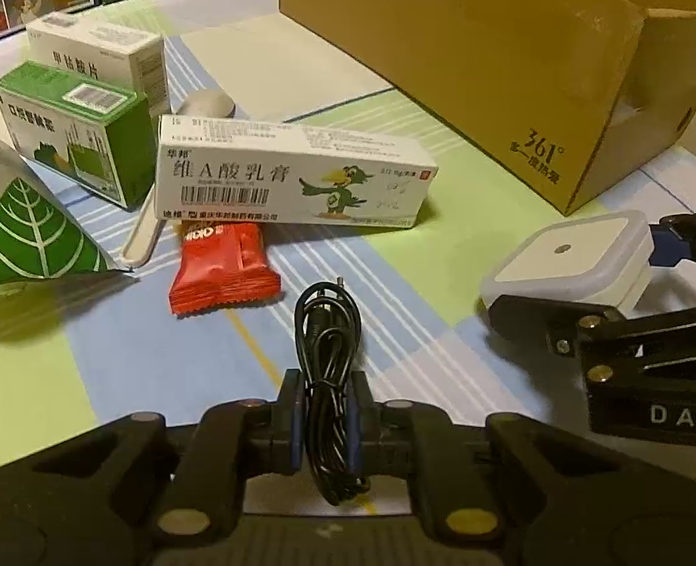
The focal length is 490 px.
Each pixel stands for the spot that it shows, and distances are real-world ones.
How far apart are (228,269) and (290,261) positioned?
1.44 inches

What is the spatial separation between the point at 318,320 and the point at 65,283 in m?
0.128

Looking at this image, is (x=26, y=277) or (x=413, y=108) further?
(x=413, y=108)

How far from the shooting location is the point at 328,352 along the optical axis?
0.542ft

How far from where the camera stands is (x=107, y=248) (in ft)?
0.737

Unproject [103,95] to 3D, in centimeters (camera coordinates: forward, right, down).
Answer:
(20.9, -12.1, -9.2)

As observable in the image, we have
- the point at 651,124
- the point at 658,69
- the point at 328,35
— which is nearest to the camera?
the point at 658,69

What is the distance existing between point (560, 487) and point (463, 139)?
27.4 cm

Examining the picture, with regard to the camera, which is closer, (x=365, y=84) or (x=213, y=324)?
(x=213, y=324)

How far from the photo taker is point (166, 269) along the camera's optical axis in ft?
0.715

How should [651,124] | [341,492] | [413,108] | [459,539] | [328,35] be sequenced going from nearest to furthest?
[459,539] → [341,492] → [651,124] → [413,108] → [328,35]

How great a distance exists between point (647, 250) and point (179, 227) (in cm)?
21.6

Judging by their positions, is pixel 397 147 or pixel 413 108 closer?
pixel 397 147

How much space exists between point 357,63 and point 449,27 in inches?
4.24

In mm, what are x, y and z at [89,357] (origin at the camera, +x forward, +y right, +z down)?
(184, -107, 32)

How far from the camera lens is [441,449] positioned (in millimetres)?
83

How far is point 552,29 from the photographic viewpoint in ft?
0.692

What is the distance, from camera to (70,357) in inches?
7.20

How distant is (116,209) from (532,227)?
22.7cm

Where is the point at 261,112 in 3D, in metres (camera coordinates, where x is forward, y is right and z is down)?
(0.304, -0.056, -0.111)

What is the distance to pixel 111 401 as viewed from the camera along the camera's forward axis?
0.568ft

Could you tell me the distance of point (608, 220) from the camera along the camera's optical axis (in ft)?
0.607

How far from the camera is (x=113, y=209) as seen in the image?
242 mm
